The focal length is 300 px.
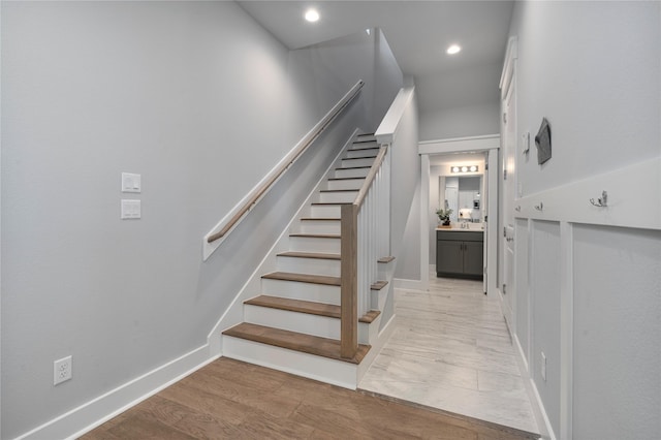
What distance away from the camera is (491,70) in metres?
3.59

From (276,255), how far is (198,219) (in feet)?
3.26

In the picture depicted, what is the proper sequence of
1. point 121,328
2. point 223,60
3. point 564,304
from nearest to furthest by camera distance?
point 564,304
point 121,328
point 223,60

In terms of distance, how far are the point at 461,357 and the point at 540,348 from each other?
83 centimetres

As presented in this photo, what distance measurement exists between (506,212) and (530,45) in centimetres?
172

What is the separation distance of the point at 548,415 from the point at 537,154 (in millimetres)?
1306

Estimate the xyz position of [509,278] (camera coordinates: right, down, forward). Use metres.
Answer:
(1.66, 0.54, 2.83)

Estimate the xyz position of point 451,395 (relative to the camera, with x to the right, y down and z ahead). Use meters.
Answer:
(0.73, 1.05, 1.82)

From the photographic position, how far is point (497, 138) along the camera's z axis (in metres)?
3.86

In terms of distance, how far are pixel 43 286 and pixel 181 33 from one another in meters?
1.72

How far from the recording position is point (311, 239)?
10.4ft

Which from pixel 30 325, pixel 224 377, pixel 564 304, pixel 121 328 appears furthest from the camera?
pixel 224 377

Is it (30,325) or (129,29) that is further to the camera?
(129,29)

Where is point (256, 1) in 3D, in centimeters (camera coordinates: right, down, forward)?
(-60, -179, 249)

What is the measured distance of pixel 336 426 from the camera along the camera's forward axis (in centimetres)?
158

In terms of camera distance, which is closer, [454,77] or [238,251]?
[238,251]

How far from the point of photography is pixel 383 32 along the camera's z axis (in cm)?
293

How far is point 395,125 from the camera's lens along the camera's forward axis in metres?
2.77

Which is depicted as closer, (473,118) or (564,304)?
(564,304)

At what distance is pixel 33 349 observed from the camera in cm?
138

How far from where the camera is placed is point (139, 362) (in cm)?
183

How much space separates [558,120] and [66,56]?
2285 mm

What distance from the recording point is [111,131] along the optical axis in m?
1.65
